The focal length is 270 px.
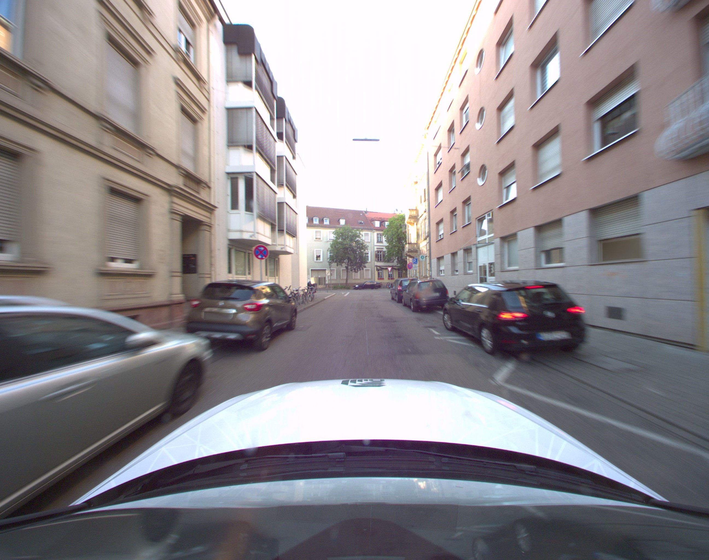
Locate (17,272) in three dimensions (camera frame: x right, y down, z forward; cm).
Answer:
(-588, -10, 455)

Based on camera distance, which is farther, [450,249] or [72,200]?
[450,249]

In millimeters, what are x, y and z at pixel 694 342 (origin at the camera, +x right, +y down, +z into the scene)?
(5957, 1132, 4723)

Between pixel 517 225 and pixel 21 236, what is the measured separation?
13.2m

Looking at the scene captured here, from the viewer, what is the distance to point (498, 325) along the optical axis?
16.5ft

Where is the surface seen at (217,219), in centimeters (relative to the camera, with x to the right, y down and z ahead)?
(-589, -240, 1097)

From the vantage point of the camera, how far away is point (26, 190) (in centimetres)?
484

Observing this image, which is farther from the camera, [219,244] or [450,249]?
[450,249]

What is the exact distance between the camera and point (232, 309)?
573 cm

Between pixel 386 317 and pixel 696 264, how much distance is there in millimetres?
8088

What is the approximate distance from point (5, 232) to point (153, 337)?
4.72 meters

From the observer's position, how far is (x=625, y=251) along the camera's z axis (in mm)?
6480

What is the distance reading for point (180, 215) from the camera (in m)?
8.54

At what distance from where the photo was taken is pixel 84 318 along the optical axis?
2205 mm

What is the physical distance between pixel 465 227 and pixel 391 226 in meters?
37.5

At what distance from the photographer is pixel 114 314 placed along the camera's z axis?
240cm

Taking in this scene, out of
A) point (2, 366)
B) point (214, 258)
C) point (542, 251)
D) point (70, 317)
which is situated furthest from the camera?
point (214, 258)

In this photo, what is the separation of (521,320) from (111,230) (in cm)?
931

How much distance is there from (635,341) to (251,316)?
7941mm

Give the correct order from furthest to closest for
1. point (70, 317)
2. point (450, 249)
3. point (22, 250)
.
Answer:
1. point (450, 249)
2. point (22, 250)
3. point (70, 317)

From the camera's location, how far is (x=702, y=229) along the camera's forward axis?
472 cm

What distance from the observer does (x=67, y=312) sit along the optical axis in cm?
205

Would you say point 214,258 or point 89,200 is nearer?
point 89,200
